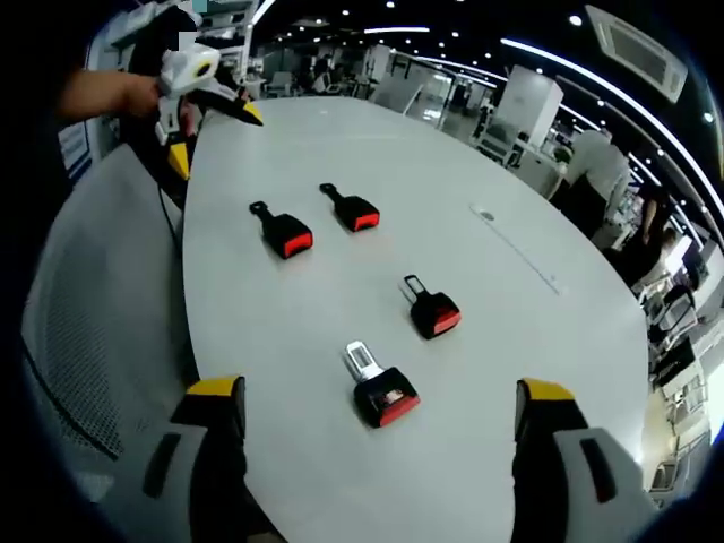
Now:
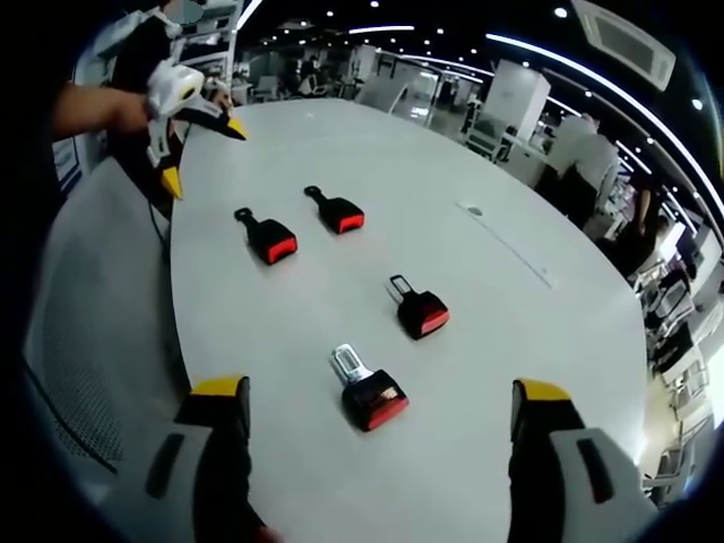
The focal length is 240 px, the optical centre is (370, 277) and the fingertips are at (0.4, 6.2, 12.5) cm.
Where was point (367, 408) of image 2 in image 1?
[379, 405]
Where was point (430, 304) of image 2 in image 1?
[443, 305]
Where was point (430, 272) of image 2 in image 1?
[444, 273]
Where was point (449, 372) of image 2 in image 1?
[459, 373]
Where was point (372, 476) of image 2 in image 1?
[380, 475]
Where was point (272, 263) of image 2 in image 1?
[287, 257]
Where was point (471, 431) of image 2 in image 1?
[477, 432]
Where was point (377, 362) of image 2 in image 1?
[389, 360]
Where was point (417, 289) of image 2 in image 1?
[431, 289]
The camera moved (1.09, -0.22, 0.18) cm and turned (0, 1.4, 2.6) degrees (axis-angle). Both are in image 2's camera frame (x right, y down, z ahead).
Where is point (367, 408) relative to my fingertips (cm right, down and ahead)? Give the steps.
Same point in image 1: (379, 405)
Lens distortion: too large to triangulate
Estimated depth ≈ 18.5 cm
Right of the camera ≈ -0.2 cm
Down from the camera ≈ 11.4 cm
Offset = (right, down, depth) - fingertips = (-0.2, 11.4, 18.5) - (0.4, 6.2, 12.5) = (-0.6, 5.2, 6.0) cm
Between the fingers? no
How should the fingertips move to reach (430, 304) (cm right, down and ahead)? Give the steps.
Same point in image 1: (443, 305)
Lens distortion: small
Without the rotation = (443, 305) rotated by (0, -1.4, -2.6) degrees = (438, 302)
Shift in x = 438 - 430 = 8 px, too small to triangulate
Estimated depth ≈ 26.8 cm
Right of the camera ≈ 6.9 cm
Down from the camera ≈ 3.2 cm
Offset = (right, down, depth) - fingertips = (6.9, 3.2, 26.8) - (0.4, 6.2, 12.5) = (6.5, -3.0, 14.3) cm
Between the fingers? no
